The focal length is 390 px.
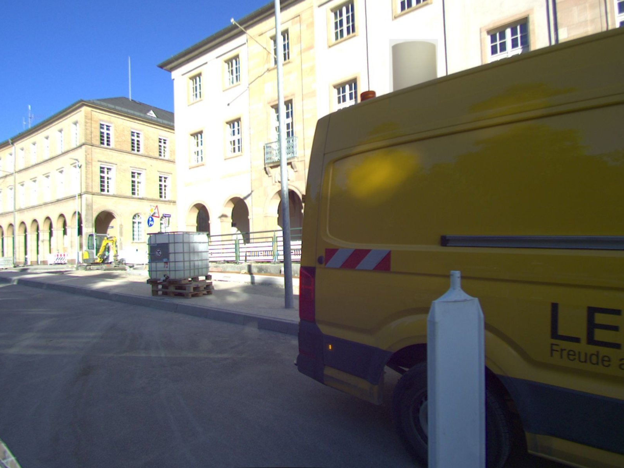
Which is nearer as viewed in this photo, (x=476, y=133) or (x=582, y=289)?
(x=582, y=289)

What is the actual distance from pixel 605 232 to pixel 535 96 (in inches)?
30.5

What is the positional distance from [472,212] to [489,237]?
168mm

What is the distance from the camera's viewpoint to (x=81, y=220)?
38.9 m

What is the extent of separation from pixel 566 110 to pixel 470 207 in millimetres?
664

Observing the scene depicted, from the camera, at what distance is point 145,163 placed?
36822mm

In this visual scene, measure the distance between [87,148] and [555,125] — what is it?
36916 mm

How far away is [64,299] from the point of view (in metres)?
9.64

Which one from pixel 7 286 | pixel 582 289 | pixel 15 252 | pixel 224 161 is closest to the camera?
pixel 582 289

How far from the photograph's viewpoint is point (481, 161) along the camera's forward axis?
235 centimetres

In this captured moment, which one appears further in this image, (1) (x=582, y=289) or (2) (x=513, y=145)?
(2) (x=513, y=145)

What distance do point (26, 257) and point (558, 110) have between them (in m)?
50.8

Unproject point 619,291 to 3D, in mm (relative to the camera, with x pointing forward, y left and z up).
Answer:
(1935, -1434, -263)

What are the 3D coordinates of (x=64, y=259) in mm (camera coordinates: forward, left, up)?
(34240, 22805, -2335)

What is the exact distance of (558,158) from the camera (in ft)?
6.94

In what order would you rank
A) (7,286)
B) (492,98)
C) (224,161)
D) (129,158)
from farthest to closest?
(129,158)
(224,161)
(7,286)
(492,98)

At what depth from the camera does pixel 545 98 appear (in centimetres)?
219

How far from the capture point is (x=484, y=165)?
2339 millimetres

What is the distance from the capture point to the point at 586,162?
6.68ft

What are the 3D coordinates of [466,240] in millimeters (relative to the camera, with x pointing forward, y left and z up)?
(2388, -912, -34)

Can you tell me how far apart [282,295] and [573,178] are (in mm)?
9293

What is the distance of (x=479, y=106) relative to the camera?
93.9 inches

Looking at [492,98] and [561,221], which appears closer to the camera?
[561,221]
